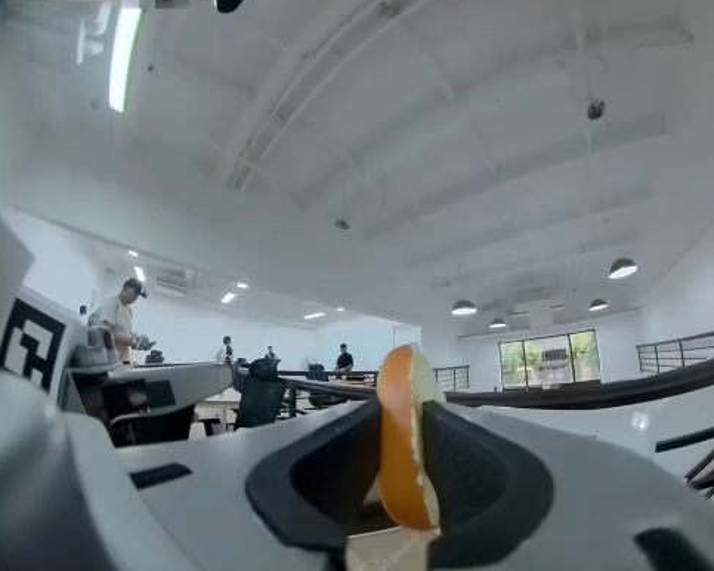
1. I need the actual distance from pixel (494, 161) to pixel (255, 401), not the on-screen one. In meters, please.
The distance is about 3.882 meters.
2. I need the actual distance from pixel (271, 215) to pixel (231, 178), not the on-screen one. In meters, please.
The distance is about 0.850 meters.
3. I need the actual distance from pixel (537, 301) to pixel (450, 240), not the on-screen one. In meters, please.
The distance is about 3.591 meters.
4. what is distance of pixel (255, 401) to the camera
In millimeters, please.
It's roughly 1600 millimeters from the lens.
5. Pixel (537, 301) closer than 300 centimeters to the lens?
No.
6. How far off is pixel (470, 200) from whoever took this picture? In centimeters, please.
325.1 centimeters or so.
